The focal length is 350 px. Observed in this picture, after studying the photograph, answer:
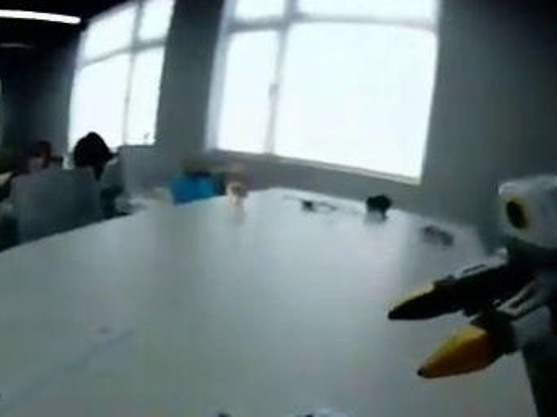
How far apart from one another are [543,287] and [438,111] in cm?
214.1

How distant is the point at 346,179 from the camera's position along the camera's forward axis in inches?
93.58

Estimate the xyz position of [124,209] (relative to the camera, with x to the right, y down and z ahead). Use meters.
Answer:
(-0.770, -0.025, 1.621)

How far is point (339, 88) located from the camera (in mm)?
2352

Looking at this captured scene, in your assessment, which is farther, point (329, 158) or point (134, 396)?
point (329, 158)

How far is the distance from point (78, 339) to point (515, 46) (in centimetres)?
258.0

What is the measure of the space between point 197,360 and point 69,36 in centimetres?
495.9

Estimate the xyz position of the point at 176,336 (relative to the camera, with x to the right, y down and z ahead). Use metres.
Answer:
(-0.147, 0.175, 0.450)

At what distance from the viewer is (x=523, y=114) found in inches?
69.08

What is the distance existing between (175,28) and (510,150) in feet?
9.512

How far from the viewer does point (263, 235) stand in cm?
100.3

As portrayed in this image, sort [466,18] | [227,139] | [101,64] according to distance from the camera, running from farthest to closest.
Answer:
[101,64], [227,139], [466,18]

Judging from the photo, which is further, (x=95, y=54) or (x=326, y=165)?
(x=95, y=54)

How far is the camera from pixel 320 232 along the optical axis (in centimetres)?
110.2

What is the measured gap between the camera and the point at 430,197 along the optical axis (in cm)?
211.3

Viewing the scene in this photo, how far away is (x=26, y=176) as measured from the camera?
4.035 feet

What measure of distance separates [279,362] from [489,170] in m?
2.057

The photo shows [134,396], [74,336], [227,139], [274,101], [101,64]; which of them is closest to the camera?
[134,396]

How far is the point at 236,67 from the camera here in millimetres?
2684

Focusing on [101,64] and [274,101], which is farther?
[101,64]

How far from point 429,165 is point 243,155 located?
1390 mm

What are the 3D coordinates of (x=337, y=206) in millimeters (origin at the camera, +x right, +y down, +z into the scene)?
(283, -15, 1642)

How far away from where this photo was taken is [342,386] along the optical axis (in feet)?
1.210
